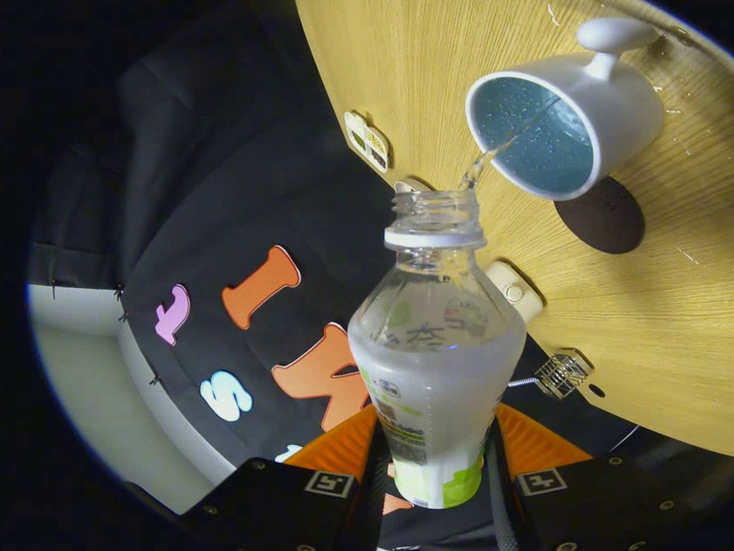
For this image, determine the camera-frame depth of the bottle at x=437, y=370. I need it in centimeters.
Somewhere near 7.1 centimeters.
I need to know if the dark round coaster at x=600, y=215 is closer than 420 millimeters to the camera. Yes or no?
yes
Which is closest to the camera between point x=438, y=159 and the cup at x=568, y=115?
the cup at x=568, y=115
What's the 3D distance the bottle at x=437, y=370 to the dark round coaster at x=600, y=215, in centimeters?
I'd say 22.6 centimeters.
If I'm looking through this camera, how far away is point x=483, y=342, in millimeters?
Somewhere near 73 millimeters.
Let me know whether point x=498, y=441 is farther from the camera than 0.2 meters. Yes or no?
no
